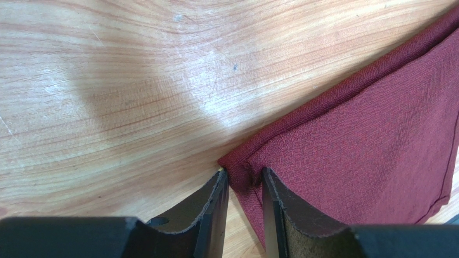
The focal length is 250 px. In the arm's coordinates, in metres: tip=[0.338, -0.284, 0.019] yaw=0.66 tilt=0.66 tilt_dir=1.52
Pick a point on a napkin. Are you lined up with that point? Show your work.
Napkin: at (368, 139)
Spot straight below the gripper: (241, 170)
Gap right in the picture ≈ 0.112 m
Gap up in the picture ≈ 0.001 m
Picture right, in the arm's axes = (cos(yaw), sin(yaw)) = (cos(0.66), sin(0.66)) = (0.790, 0.613)
Picture up, in the arm's axes = (-sin(yaw), cos(yaw)) = (-0.613, 0.790)
Move = gap right × picture right + gap up × picture up = 0.112 × (0.790, 0.613) + 0.001 × (-0.613, 0.790) = (0.088, 0.069) m
New position = tip + move = (0.338, -0.284) + (0.088, 0.069) = (0.426, -0.215) m
Distance to move = √(0.088² + 0.069²) = 0.112 m
Lined up (within 0.02 m)? 0.112 ≥ 0.02, so no
